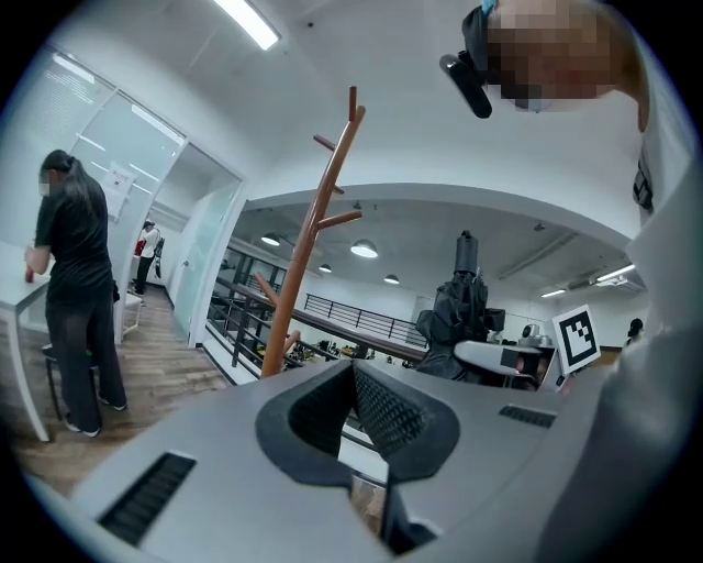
Measured from the camera, the closer of point (236, 397) and the stand at pixel (305, 238) is point (236, 397).
Relative to the camera, point (307, 169) sits at a depth of 172.7 cm.
The camera depth at point (420, 386) is 6.5 cm.
As the crow flies, the stand at pixel (305, 238) to point (236, 397) is 30.0 cm.
The distance between the lens and point (402, 176) is 123.0 cm.
Of the pair point (382, 411) and point (484, 397), the one farther out is point (382, 411).
Looking through the camera, point (269, 156) is about 207.7 cm away.
